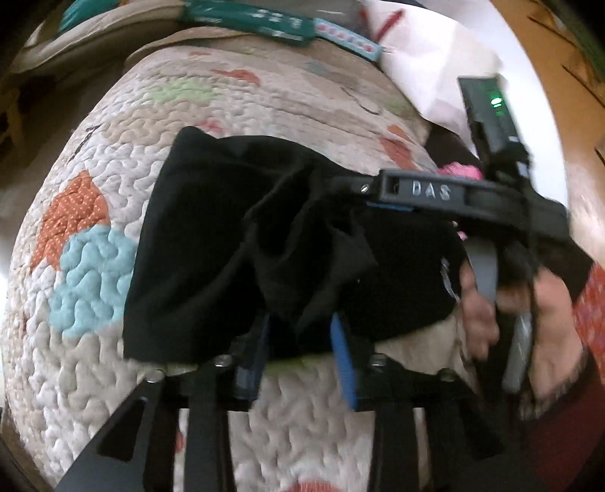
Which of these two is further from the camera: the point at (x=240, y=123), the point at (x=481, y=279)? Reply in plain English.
Of the point at (x=240, y=123) and the point at (x=481, y=279), the more distant from the viewpoint is the point at (x=240, y=123).
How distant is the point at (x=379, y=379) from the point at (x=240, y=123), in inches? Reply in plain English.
The actual distance between the point at (x=240, y=123) and the point at (x=379, y=379) is close to 11.3 in.
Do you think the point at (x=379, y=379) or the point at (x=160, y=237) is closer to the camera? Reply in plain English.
Of the point at (x=379, y=379) and the point at (x=160, y=237), the lower depth value goes to the point at (x=379, y=379).
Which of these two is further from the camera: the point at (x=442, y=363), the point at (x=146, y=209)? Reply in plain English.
Of the point at (x=442, y=363) and the point at (x=146, y=209), the more distant from the viewpoint is the point at (x=442, y=363).
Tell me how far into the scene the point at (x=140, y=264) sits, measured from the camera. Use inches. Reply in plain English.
The depth of the point at (x=140, y=264) is 4.7 in.
